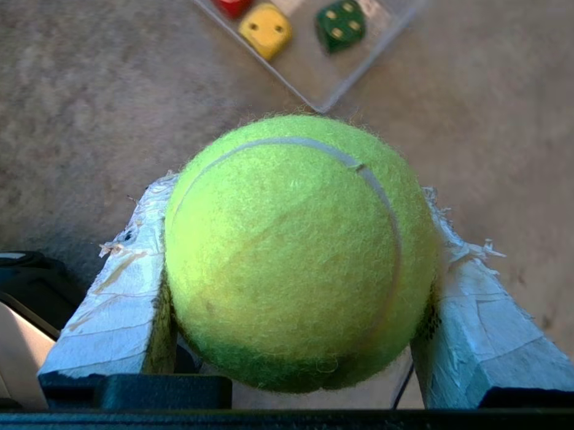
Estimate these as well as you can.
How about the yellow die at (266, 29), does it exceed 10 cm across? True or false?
False.
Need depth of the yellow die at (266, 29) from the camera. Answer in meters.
0.468 m.
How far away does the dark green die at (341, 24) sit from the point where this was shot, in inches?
18.3 in.
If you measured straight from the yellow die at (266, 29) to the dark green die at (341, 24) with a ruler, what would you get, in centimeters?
8.9 cm.
